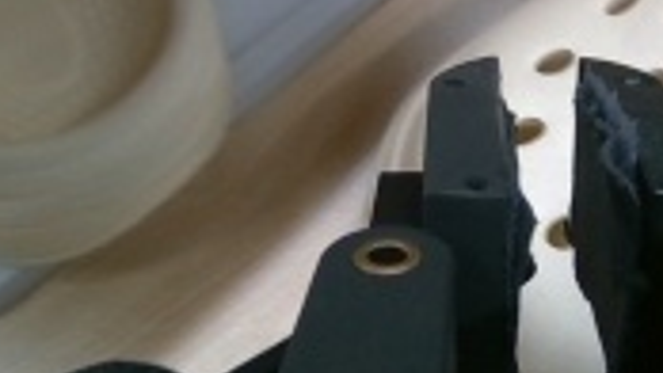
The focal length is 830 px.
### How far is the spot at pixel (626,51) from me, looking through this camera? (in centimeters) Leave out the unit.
18.1

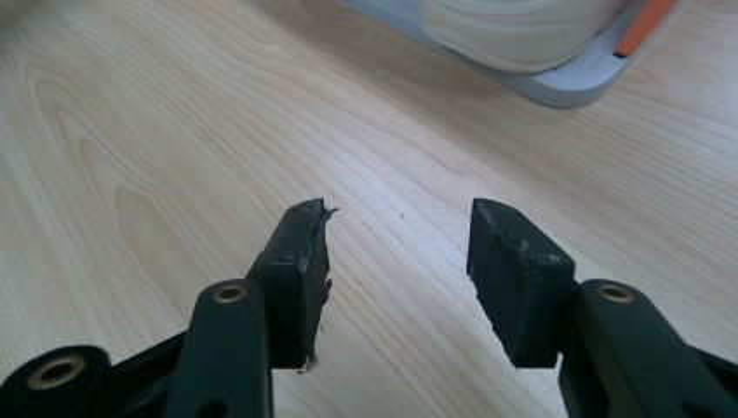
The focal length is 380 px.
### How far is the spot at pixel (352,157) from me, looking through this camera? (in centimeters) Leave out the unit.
19.5

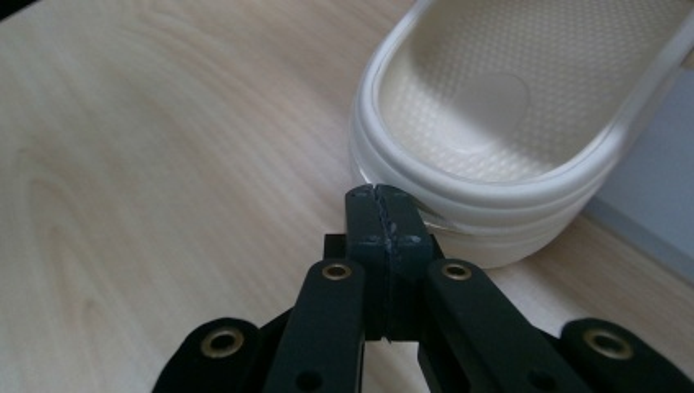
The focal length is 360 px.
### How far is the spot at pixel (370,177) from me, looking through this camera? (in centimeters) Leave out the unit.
12.4

